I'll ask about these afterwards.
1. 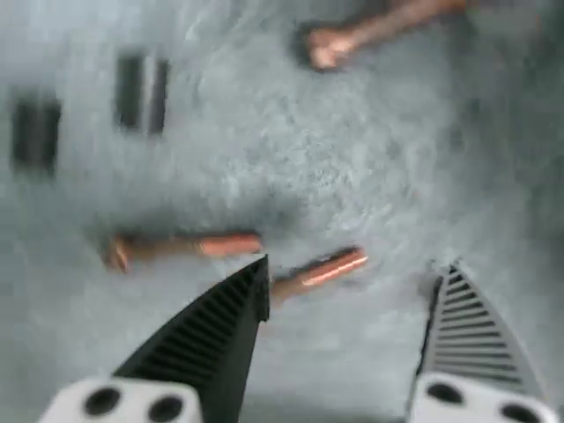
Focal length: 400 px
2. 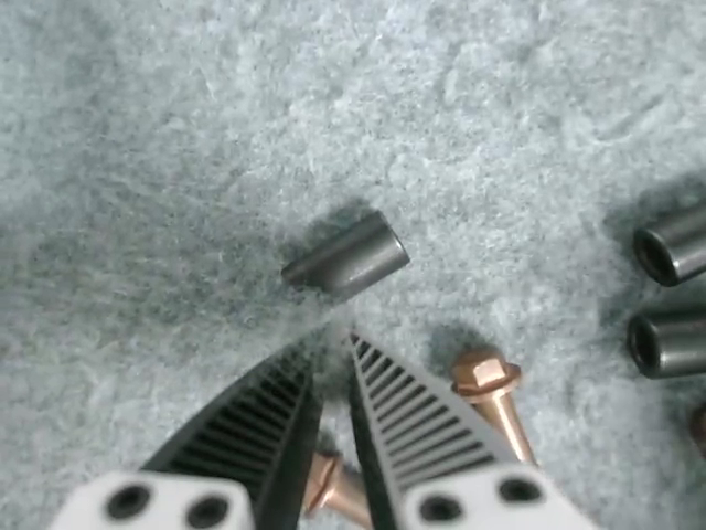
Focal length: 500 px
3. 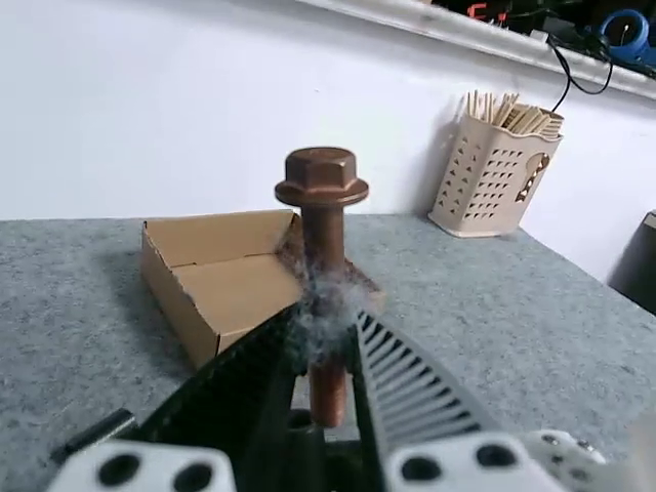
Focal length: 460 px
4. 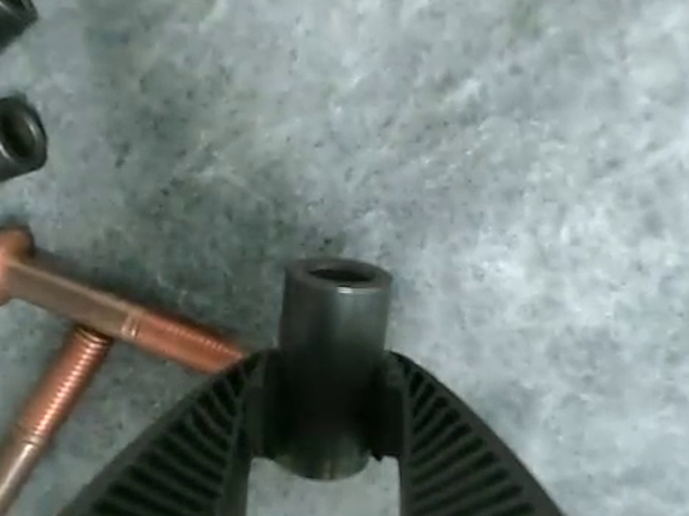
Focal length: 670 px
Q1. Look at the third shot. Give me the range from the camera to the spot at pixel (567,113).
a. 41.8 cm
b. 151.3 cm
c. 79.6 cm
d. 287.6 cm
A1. c

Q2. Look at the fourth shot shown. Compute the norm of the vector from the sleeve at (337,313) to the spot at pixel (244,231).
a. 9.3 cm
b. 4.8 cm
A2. b

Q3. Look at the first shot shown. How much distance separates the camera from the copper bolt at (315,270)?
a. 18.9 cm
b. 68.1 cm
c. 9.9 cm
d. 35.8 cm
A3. a

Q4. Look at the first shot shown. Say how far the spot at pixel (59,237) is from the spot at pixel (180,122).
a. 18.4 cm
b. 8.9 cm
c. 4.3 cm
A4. b

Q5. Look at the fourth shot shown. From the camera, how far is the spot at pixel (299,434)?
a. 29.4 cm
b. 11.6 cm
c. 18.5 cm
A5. b

